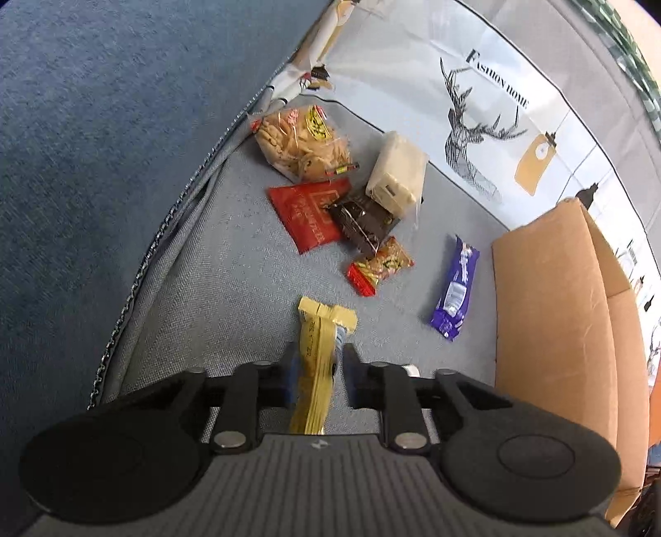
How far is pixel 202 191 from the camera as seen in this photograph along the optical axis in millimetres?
213

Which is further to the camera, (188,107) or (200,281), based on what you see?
(200,281)

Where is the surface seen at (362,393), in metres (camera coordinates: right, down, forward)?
(0.013, 0.039, 0.097)

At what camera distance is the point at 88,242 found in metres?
0.070

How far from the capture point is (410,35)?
333 millimetres

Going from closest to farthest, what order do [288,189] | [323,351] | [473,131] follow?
[323,351] → [288,189] → [473,131]

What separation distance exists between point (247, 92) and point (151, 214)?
12.6 cm

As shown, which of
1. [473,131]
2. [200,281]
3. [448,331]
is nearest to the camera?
[200,281]

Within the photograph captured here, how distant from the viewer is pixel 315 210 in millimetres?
234

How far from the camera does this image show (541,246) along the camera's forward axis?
0.276 meters

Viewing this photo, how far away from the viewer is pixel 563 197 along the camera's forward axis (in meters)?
0.464

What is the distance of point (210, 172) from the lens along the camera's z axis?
0.695 ft

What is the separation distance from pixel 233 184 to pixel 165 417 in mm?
191

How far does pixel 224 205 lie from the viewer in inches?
8.29

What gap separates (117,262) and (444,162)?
39.9 cm

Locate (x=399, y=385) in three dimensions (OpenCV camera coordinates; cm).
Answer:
(2.3, 3.3, 8.6)

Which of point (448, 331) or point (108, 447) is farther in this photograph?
point (448, 331)

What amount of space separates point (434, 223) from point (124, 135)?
30.1 centimetres

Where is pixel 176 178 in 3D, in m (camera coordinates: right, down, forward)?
(-0.071, -0.047, 0.131)

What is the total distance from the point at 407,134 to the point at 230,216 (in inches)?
10.81

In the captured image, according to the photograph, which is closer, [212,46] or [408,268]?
[212,46]

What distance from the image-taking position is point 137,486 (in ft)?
0.133

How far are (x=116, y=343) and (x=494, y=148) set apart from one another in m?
0.555
